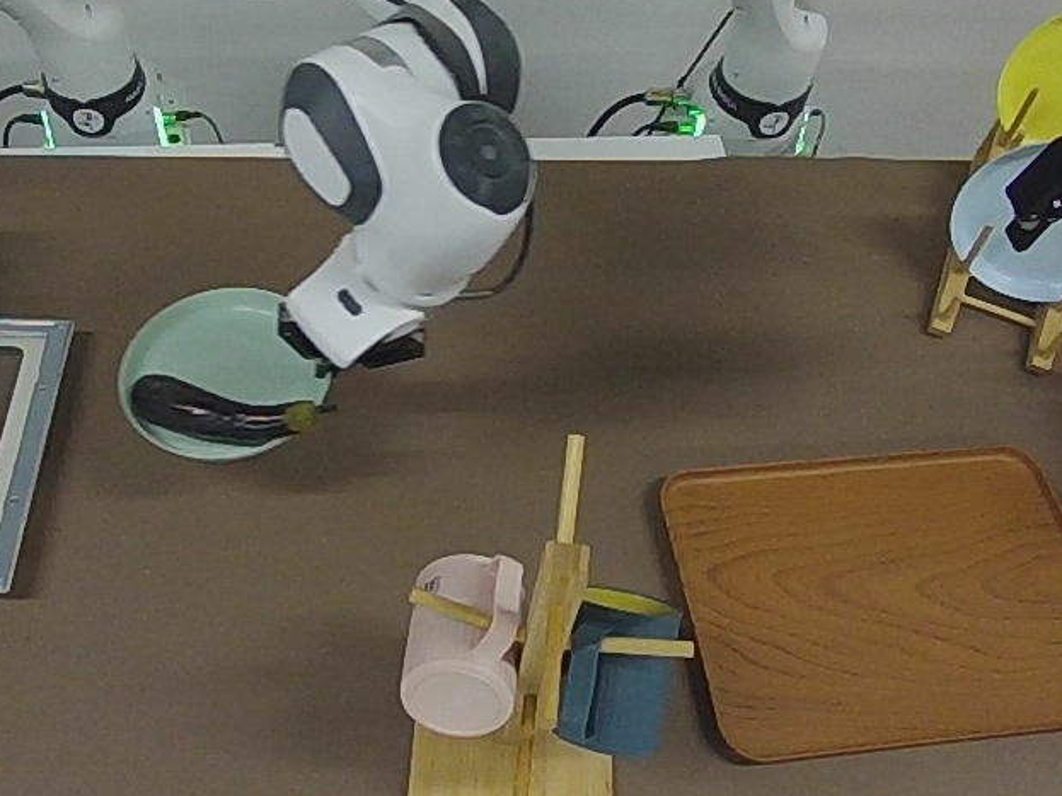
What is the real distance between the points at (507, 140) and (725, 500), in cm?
48.7
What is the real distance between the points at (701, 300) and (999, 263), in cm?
31.1
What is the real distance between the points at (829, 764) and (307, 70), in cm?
67.2
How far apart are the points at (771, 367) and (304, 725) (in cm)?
58.2
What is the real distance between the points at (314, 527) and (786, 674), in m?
0.429
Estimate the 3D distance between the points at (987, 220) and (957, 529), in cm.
33.0
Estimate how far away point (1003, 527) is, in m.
0.969
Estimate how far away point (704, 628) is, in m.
0.904
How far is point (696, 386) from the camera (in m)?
1.062
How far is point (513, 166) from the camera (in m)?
0.639
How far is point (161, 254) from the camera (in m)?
1.151
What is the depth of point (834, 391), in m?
1.054
